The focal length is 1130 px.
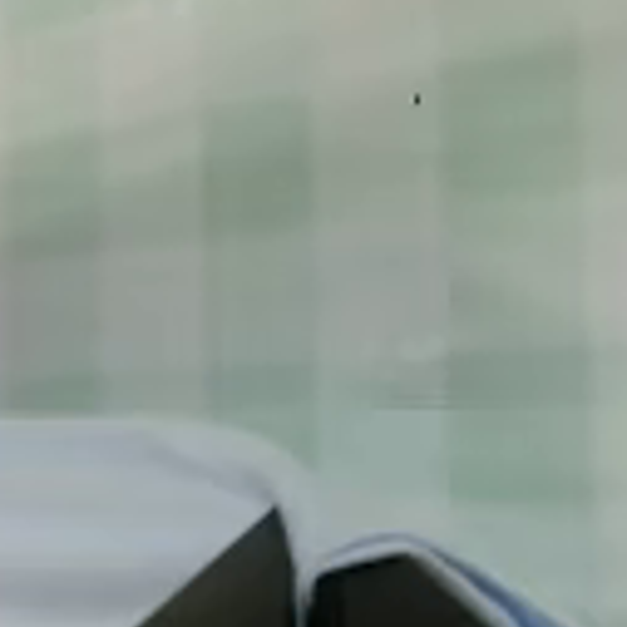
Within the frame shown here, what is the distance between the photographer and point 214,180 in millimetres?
341

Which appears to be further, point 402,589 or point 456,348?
point 456,348

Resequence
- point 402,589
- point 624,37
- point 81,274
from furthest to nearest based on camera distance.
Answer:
1. point 81,274
2. point 624,37
3. point 402,589

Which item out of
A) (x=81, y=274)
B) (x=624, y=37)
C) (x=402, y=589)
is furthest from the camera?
(x=81, y=274)

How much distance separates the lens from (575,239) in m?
0.287

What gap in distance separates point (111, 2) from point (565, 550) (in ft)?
0.718

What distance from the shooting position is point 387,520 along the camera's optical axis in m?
0.309

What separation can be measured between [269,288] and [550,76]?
0.325ft

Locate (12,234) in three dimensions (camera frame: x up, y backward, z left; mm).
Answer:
(27, -379, 101)

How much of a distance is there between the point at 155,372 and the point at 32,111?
101mm

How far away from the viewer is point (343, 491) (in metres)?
0.316

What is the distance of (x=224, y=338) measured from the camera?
33.7 cm

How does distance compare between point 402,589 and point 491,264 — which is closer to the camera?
point 402,589

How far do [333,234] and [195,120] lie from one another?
6.1 centimetres

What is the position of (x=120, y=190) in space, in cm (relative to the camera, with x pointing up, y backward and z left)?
(3.9, -35.8, 6.1)

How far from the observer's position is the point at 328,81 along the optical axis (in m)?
0.323

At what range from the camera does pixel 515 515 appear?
292 mm

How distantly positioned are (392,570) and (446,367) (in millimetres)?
147

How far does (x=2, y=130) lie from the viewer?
15.05 inches

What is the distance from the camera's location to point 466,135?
0.991ft

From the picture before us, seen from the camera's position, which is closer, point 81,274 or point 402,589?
point 402,589

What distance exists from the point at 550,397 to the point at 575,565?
42mm

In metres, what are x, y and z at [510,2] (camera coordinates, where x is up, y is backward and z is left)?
(0.082, -0.298, -0.052)
